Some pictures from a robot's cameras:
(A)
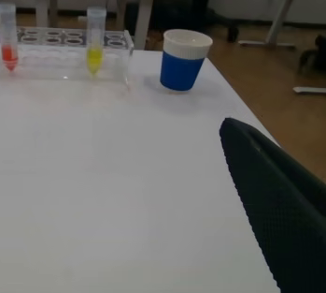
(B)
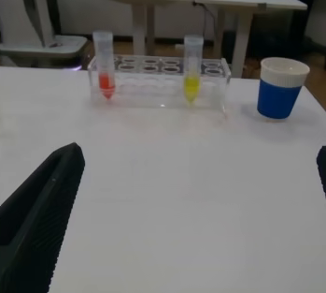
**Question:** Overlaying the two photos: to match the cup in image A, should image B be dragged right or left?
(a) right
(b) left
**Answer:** b

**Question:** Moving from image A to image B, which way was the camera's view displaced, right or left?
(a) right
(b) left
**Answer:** b

